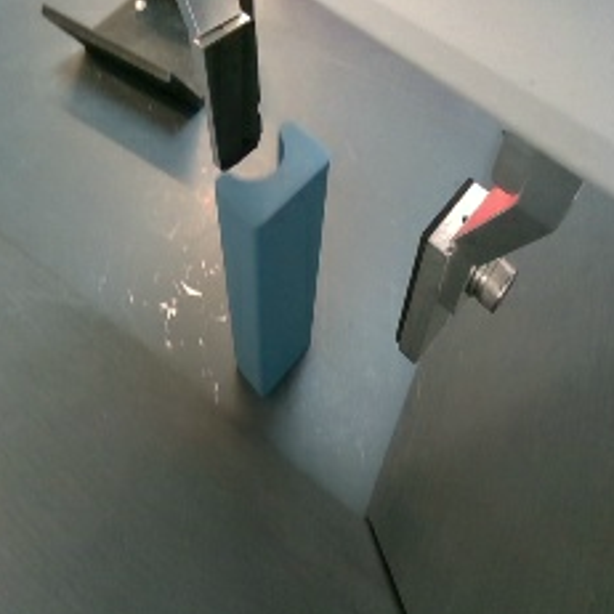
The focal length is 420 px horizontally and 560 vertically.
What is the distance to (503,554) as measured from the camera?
13.7cm

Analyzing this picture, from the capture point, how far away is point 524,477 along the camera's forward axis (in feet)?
0.485

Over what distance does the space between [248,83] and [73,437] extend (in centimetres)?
11.1

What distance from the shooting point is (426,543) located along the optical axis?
158 mm

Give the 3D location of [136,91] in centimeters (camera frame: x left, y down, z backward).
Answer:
(13.4, -12.7, -32.2)

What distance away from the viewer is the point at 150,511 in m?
0.136

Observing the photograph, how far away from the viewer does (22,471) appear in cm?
12.5

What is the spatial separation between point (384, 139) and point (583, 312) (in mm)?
180

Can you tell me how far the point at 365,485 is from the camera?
0.202 metres

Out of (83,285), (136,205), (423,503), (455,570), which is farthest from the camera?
(136,205)

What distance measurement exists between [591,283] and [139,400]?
0.648ft

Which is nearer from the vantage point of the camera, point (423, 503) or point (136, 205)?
point (423, 503)

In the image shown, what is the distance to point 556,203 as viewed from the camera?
3.34 inches

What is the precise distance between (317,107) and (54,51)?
0.731ft

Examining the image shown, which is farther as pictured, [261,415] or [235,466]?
[261,415]

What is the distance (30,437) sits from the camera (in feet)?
0.448

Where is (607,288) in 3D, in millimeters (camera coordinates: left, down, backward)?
(-123, -6, -171)

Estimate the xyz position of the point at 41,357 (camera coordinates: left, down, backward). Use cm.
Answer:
(11.2, 1.6, -17.0)

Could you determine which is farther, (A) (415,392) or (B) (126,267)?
(B) (126,267)

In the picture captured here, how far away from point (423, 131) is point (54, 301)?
265 mm

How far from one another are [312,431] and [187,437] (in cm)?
6.6

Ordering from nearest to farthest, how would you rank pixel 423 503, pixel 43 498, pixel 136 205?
pixel 43 498 → pixel 423 503 → pixel 136 205

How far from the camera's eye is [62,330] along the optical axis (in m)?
0.192
